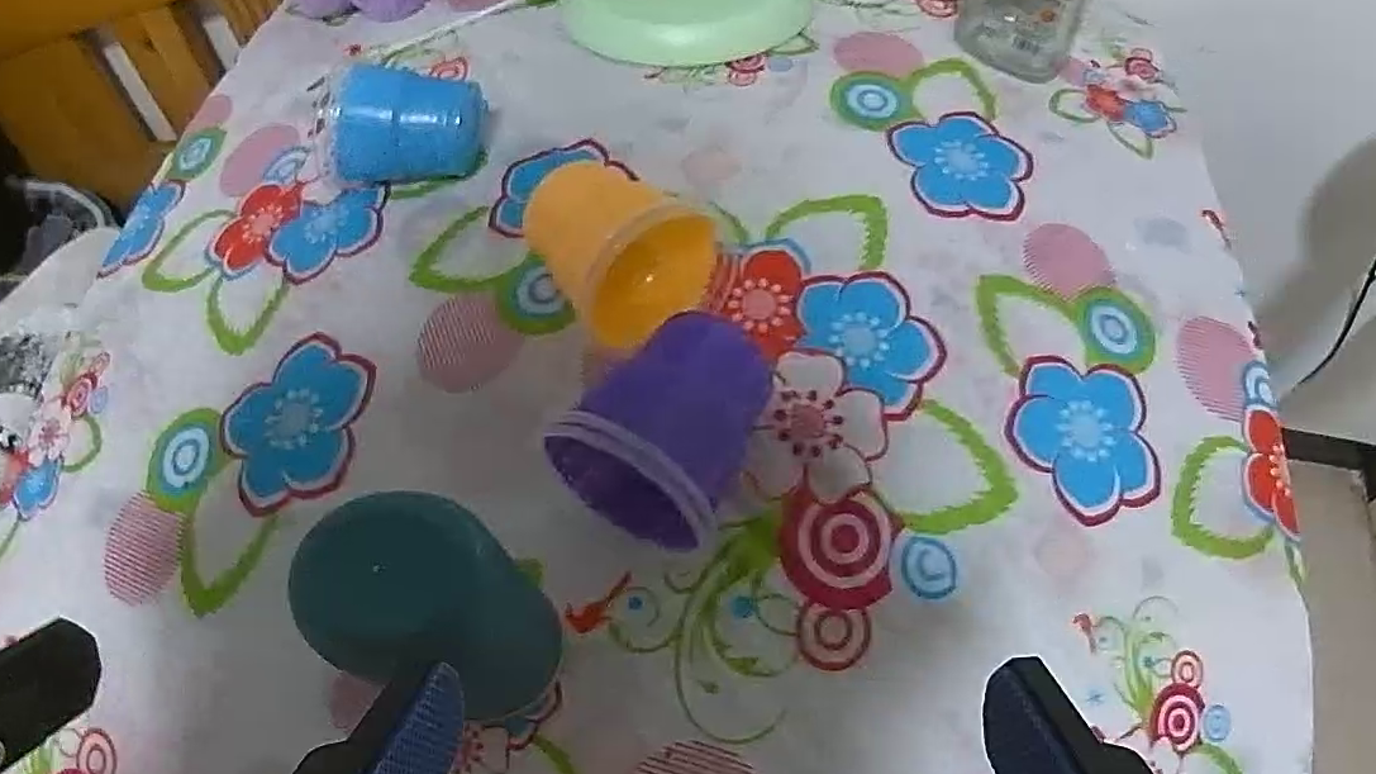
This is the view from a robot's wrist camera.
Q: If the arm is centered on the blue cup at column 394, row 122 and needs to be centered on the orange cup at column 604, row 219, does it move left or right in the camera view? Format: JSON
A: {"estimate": "right"}
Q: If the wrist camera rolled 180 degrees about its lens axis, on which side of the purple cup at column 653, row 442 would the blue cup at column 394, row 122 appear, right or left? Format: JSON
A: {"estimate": "right"}
